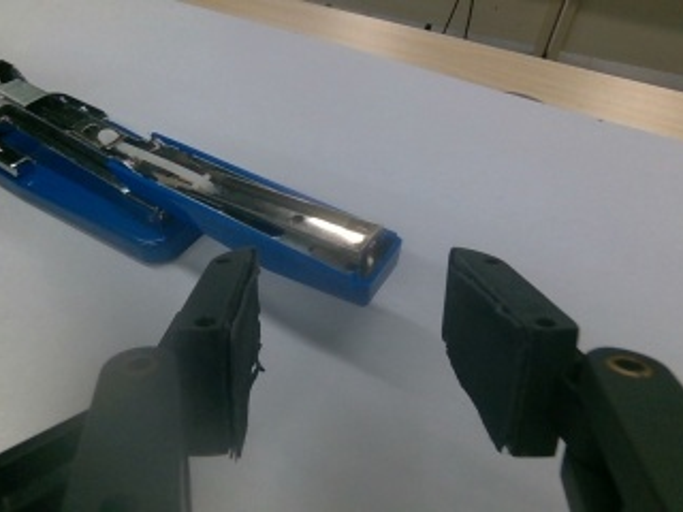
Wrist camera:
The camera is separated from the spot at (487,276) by 0.087 metres.
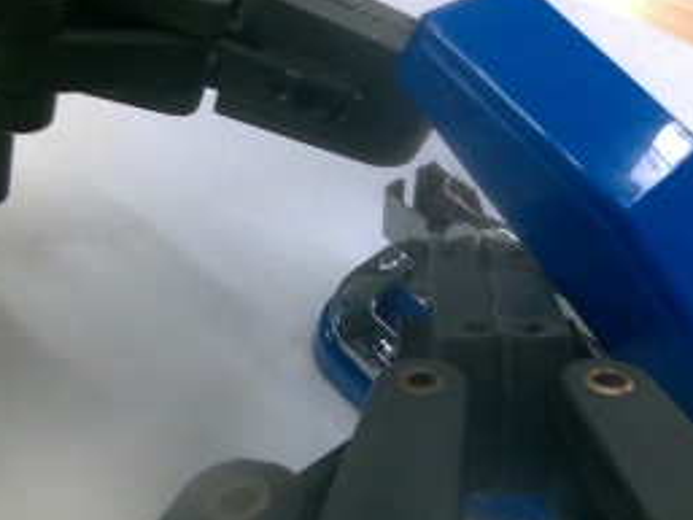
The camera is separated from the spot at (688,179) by 0.075 metres.
